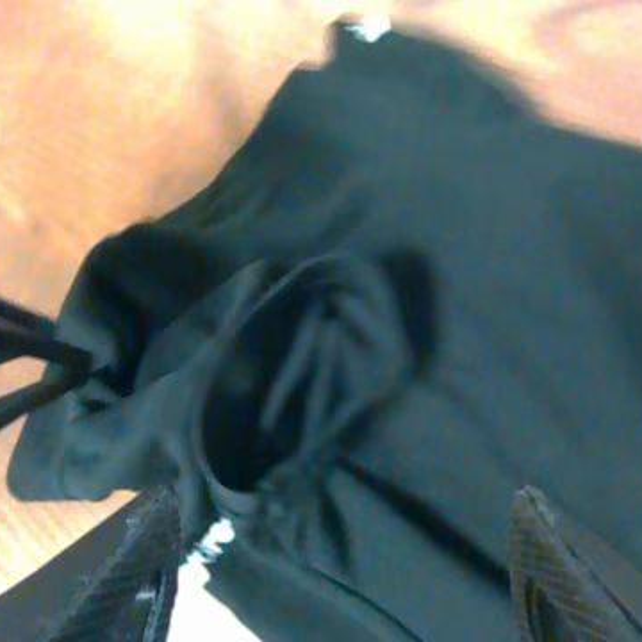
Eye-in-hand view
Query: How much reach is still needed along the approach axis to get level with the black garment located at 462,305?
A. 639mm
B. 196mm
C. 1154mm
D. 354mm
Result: B. 196mm
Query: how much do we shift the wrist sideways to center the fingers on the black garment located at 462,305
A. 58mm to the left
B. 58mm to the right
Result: B. 58mm to the right
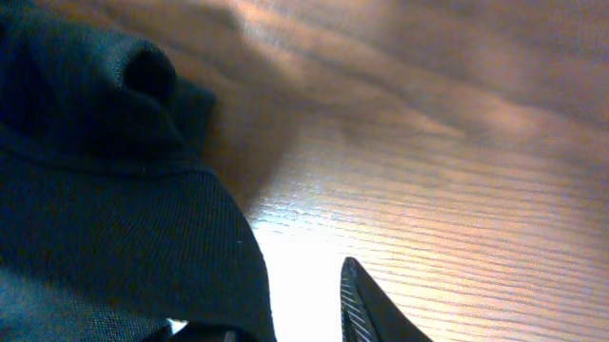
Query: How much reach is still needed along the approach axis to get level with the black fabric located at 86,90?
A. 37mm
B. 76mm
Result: A. 37mm
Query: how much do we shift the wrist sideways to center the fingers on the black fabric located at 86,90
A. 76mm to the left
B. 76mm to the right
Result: A. 76mm to the left
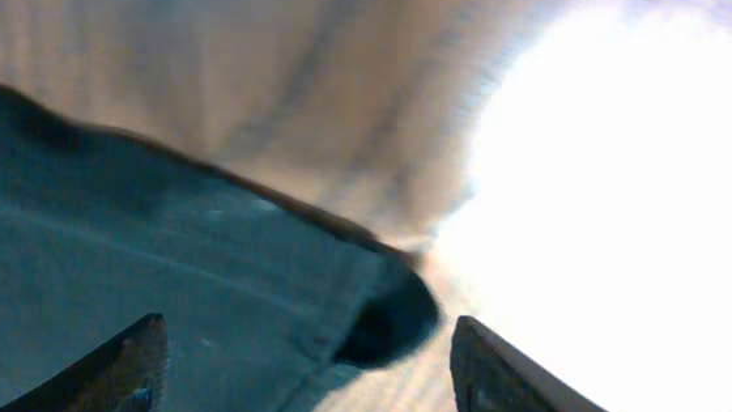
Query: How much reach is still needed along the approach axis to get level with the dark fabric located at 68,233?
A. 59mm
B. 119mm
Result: A. 59mm
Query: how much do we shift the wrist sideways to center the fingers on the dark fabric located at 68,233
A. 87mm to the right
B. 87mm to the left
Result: B. 87mm to the left
